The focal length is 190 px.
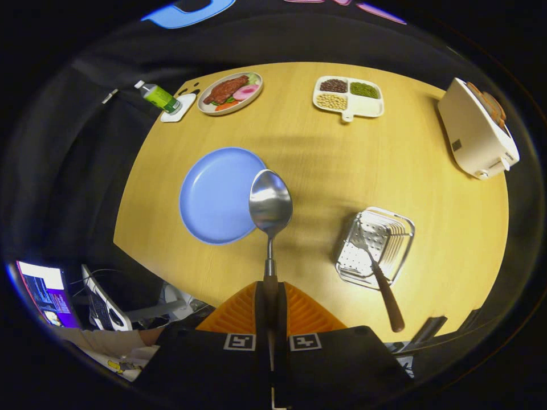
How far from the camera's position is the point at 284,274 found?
11.81 inches

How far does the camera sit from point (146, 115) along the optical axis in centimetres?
77.2

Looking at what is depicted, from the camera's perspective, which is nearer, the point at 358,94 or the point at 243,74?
the point at 358,94

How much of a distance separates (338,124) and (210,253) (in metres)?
0.402

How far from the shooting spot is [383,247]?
0.260m

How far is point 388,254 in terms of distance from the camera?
255 mm

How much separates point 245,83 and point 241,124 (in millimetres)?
186

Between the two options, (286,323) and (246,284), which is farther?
(246,284)

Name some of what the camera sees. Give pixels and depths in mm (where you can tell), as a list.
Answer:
- spoon (270, 208)
- bare blue plate (214, 196): 372 mm
- wooden tabletop (314, 165): 336 mm
- fork (382, 279)
- wire cutlery holder (379, 245)

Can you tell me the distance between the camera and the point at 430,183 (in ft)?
0.866

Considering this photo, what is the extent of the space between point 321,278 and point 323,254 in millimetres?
47

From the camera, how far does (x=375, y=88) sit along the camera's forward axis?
1.057ft

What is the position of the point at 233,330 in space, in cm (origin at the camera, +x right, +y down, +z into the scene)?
(-2.0, 7.1, 7.1)

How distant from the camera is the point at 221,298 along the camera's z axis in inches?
12.58

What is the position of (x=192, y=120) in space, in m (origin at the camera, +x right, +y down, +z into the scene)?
(-0.245, -0.298, 0.476)

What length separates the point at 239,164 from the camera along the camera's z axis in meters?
0.369

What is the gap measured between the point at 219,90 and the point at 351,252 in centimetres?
58.4

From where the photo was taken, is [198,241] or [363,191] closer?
[363,191]
